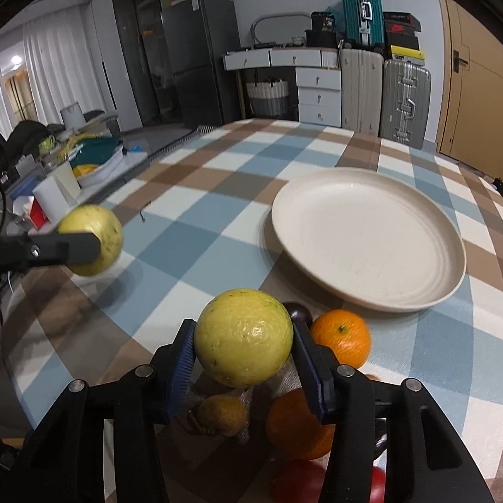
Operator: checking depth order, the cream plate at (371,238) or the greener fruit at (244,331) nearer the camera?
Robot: the greener fruit
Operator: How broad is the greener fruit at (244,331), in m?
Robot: 0.043 meters
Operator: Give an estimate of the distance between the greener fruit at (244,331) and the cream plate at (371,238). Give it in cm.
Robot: 17.4 centimeters
